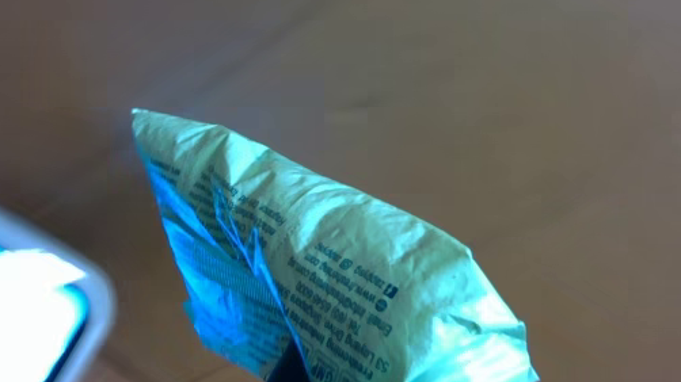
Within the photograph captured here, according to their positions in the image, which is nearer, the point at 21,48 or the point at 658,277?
the point at 21,48

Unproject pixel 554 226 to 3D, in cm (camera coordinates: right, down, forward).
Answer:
(11.0, 1.9, 22.1)

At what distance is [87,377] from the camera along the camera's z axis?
271 millimetres

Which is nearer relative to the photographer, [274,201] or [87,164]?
[274,201]

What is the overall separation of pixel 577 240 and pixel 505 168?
5.9 cm

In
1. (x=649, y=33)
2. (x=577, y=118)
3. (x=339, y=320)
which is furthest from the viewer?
(x=577, y=118)

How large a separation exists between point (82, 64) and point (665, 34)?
0.251 metres

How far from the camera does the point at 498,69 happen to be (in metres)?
0.184

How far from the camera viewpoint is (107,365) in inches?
11.18

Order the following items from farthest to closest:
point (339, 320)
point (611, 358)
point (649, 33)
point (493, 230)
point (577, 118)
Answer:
point (611, 358) > point (493, 230) > point (577, 118) > point (649, 33) > point (339, 320)

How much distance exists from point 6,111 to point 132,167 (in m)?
0.063

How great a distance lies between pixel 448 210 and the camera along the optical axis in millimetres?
223

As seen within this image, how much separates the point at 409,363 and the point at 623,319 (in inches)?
9.72

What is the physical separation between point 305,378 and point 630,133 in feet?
0.624

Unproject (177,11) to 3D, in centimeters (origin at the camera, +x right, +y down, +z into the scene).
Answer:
(-6.9, -7.6, 18.7)

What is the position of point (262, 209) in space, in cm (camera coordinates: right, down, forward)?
(-1.4, 0.3, 8.2)

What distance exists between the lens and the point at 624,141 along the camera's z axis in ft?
0.629

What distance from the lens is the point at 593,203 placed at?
0.211 m

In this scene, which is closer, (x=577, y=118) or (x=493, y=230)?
(x=577, y=118)

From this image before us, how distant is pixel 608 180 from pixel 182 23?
0.680ft

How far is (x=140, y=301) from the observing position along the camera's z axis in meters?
0.277

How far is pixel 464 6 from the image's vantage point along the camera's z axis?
17.3 cm

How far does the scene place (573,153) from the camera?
0.198 m
